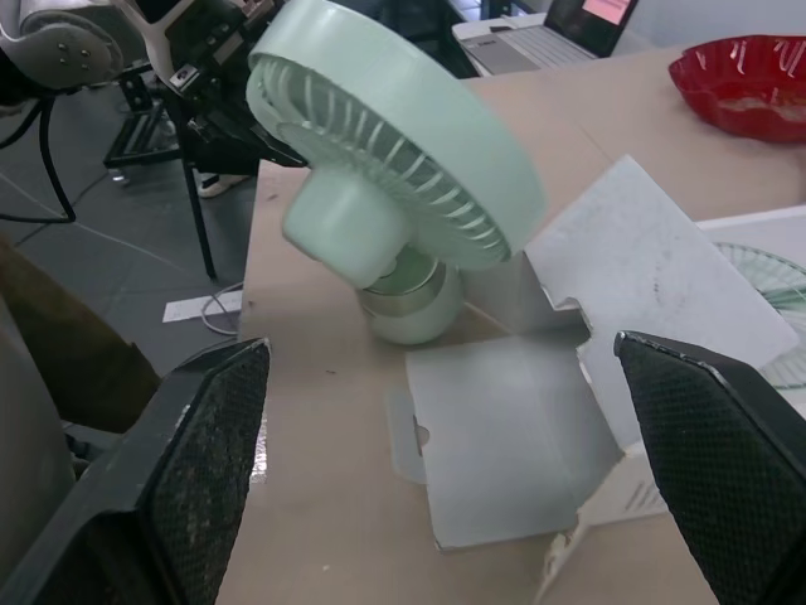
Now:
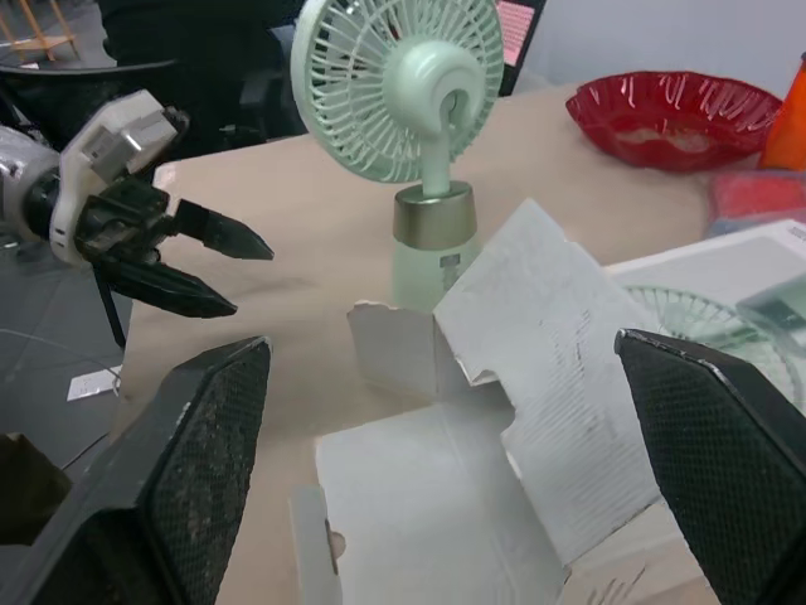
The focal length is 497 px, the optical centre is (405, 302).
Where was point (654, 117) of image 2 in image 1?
[763, 86]
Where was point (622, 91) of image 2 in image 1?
[732, 56]
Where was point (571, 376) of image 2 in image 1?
[647, 304]
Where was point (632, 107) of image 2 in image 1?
[741, 74]
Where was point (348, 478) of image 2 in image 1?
[435, 386]
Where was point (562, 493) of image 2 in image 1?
[628, 396]
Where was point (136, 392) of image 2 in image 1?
[258, 300]
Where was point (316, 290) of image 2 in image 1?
hidden
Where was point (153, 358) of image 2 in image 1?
[270, 275]
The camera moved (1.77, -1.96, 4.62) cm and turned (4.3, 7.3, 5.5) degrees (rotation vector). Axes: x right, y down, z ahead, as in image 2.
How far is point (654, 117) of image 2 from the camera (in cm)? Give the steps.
Match in image 1: (763, 86)
Lens distortion: small
With the camera's turn undone = (763, 86) rotated by (-4.3, -7.3, -5.5) degrees = (648, 116)
Disparity in x = 648 - 654 = -6 px, too small to triangulate
Estimated depth ~ 61.9 cm
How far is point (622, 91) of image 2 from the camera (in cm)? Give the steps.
Match in image 1: (732, 56)
Lens distortion: small
With the camera's turn undone = (732, 56) rotated by (-4.3, -7.3, -5.5) degrees = (619, 91)
Disparity in x = 619 - 622 = -3 px, too small to triangulate
Estimated depth ~ 62.3 cm
